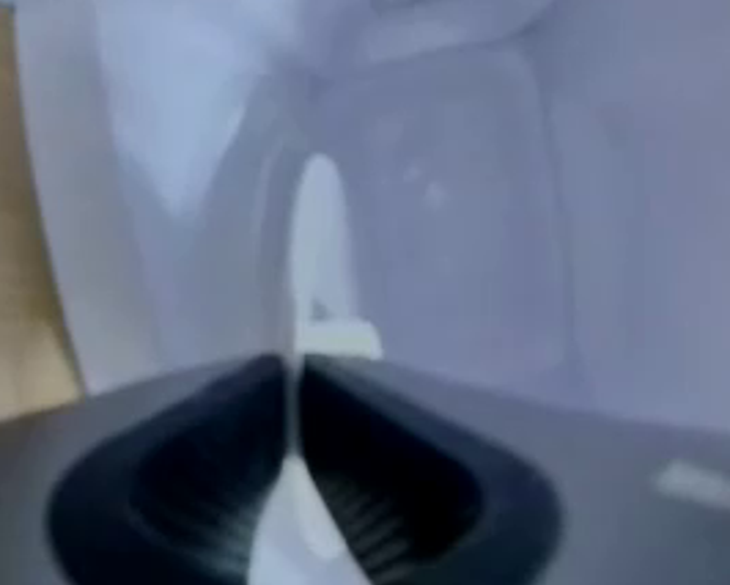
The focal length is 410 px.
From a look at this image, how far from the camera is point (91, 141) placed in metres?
0.078

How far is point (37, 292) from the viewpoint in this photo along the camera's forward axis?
100 mm

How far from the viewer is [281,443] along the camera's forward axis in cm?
12.0

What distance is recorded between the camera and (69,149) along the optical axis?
0.079 m

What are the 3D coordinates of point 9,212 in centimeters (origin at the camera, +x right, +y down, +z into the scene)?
(-9.8, -1.5, 8.9)

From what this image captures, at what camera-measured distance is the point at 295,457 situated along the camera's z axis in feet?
0.402

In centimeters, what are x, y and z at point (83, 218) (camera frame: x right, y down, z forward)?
(-6.7, -1.4, 8.5)

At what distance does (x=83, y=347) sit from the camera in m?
0.096

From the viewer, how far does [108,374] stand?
0.098 meters

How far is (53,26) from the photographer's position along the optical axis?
0.067m

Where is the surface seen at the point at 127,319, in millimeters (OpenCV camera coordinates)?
(-57, 10, 94)

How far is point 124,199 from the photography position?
0.084 metres
